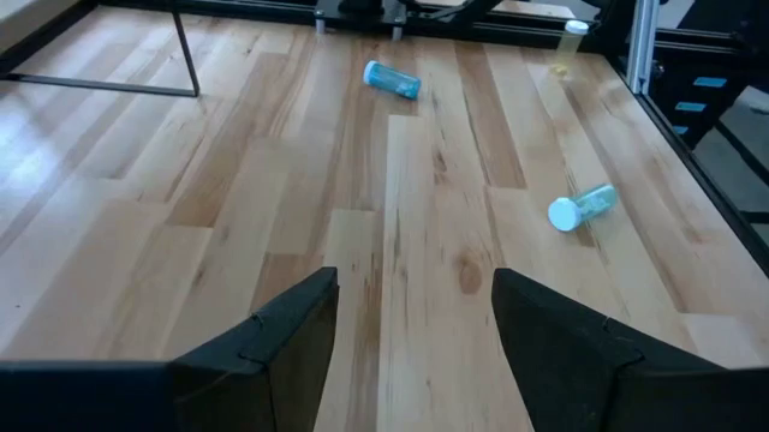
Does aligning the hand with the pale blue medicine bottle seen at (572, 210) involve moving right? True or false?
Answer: true
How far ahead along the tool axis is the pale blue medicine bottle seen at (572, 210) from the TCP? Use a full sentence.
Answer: The pale blue medicine bottle seen at (572, 210) lies ahead of the gripper tips, along the gripper axis, by 7.9in.
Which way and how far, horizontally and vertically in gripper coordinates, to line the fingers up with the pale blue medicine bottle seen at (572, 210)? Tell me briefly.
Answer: Move the gripper 5.5in to the right and 1.8in down.
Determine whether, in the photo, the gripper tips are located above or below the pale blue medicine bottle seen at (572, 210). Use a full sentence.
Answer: In the photo, the gripper tips are below the pale blue medicine bottle seen at (572, 210).
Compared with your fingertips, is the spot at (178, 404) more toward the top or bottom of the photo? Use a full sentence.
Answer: The spot at (178, 404) is nearer the bottom of the photo than the fingertips.
